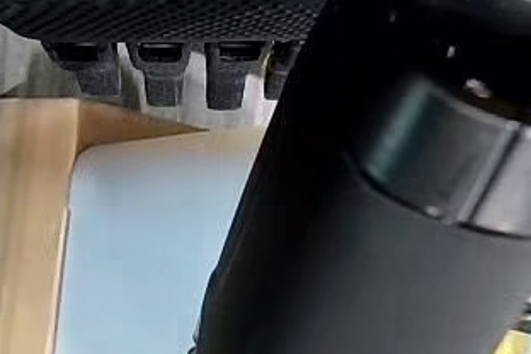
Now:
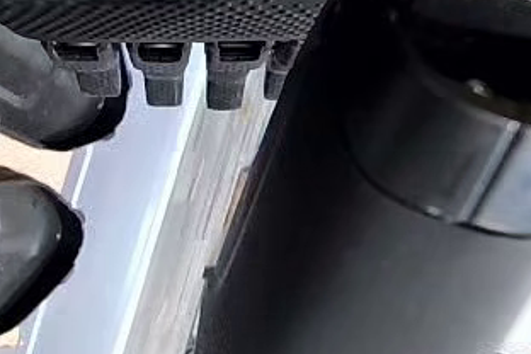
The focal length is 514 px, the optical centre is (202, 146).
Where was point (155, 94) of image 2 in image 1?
on the gripper
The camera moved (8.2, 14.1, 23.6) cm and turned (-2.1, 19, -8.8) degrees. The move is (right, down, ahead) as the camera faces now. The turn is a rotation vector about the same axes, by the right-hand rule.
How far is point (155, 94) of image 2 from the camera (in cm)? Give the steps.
In image 1: it moves with the camera, so can't triangulate
Estimated depth ≈ 17.4 cm
